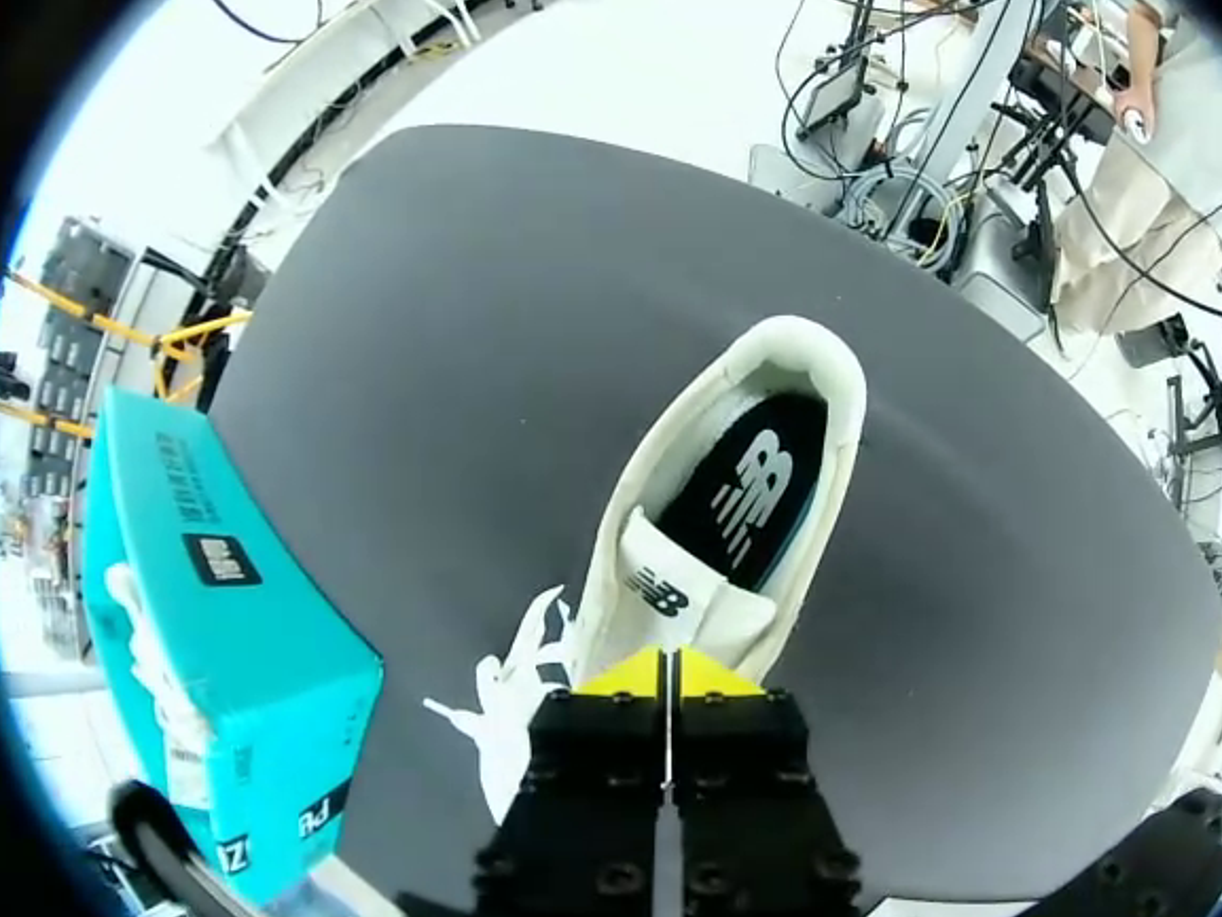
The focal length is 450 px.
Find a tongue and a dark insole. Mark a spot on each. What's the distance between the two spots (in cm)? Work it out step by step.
Tongue: at (680, 604), depth ~ 13.9 cm
Dark insole: at (735, 511), depth ~ 19.0 cm
Offset across the image ~ 3.7 cm
Depth offset = 19.0 - 13.9 = 5.1 cm
Straight-line distance = sqrt(offset across the image**2 + depth offset**2) = sqrt(3.7**2 + 5.1**2) = 6.3 cm
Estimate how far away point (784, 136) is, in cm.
66.5
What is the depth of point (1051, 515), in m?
0.22
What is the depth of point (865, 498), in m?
0.23
